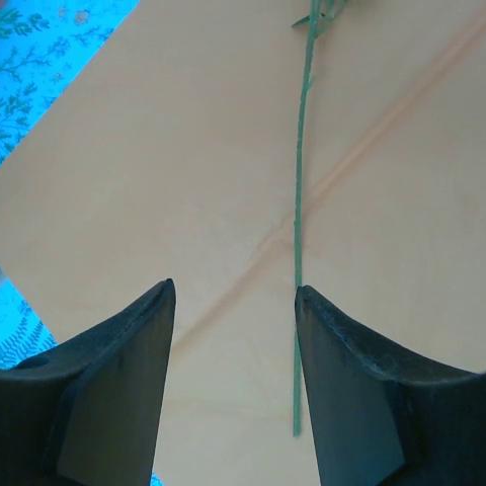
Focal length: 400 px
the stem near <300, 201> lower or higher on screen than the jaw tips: Higher
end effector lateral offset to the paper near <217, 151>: Left: 20 millimetres
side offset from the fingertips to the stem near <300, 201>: Right: 56 millimetres
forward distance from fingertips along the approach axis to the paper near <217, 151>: 231 millimetres
